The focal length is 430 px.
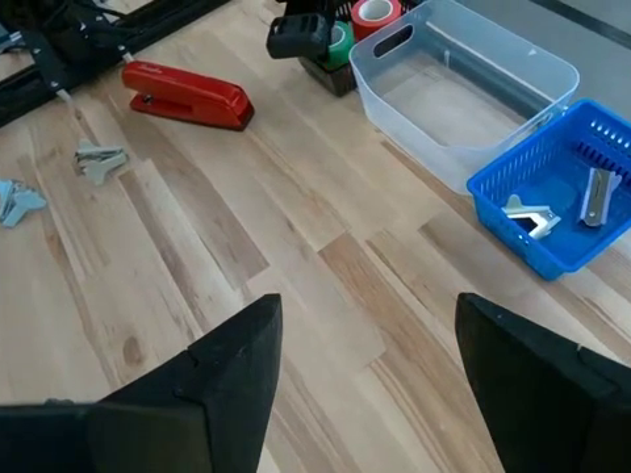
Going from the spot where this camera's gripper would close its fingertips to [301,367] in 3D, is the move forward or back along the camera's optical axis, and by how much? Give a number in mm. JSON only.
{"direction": "forward", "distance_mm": 267}

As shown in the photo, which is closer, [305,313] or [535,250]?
[535,250]

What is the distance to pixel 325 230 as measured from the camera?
0.440m

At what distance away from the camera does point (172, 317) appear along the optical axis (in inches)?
16.73

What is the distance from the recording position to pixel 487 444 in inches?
12.49

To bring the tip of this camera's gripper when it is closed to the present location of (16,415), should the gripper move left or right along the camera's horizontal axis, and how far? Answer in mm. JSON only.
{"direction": "left", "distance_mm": 40}

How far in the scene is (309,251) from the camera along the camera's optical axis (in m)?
0.431

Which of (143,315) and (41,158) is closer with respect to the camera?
(143,315)

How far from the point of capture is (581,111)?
388 mm

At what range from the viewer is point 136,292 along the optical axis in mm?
449

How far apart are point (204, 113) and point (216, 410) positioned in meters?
0.518

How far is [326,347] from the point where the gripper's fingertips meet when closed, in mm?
283

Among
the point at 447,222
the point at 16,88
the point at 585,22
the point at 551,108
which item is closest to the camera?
the point at 551,108

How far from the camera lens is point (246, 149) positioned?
1.705 feet

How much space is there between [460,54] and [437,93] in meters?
0.055

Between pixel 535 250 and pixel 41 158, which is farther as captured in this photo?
pixel 41 158

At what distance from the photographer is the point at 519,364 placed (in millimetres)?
75

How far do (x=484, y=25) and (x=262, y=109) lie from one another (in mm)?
277

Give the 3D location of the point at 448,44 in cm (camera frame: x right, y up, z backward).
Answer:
(16.1, 23.3, -50.4)

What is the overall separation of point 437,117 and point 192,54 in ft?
1.253

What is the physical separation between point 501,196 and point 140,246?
387 millimetres

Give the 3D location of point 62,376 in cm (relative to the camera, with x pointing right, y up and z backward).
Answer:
(-24.4, -13.5, -41.7)

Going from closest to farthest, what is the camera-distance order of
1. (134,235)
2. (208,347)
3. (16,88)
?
(208,347)
(134,235)
(16,88)

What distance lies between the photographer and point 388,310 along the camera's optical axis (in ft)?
1.263

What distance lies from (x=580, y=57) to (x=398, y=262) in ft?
5.790

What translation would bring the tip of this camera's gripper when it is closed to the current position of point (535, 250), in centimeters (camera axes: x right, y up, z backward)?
(16.4, 0.7, -22.8)

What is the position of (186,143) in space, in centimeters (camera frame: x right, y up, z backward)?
(-16.4, 11.8, -54.5)
